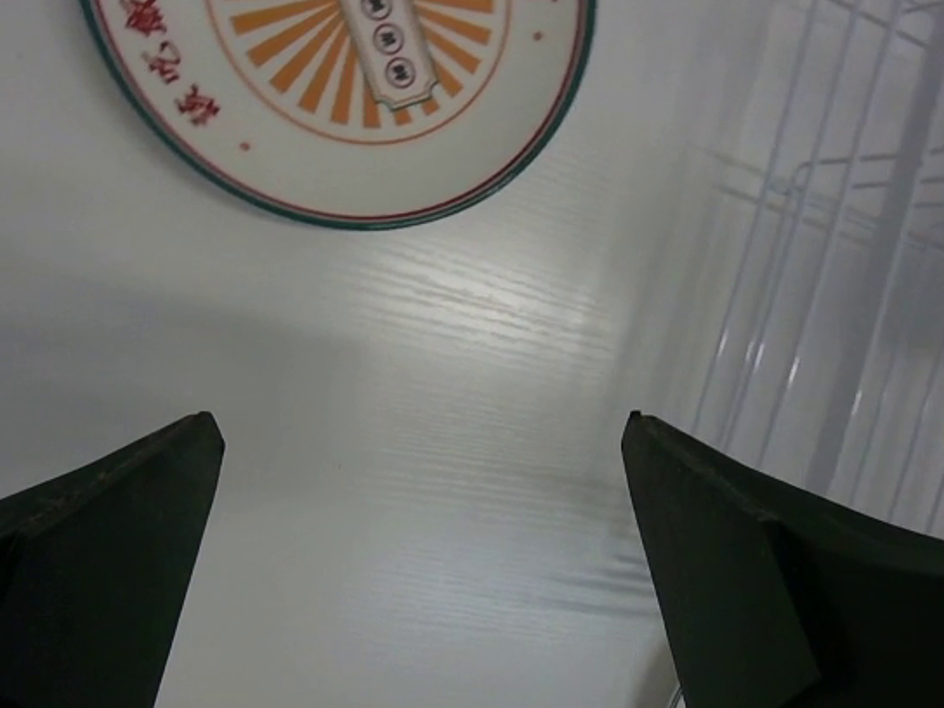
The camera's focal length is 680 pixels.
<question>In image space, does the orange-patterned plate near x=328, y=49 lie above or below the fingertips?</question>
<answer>In the photo, the orange-patterned plate near x=328, y=49 is above the fingertips.</answer>
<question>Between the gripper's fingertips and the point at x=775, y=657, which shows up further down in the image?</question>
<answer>In the image, the point at x=775, y=657 appears further down.</answer>
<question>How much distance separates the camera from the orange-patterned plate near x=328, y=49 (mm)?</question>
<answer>Around 271 millimetres.</answer>
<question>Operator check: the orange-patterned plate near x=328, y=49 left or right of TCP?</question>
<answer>Left, I think.</answer>
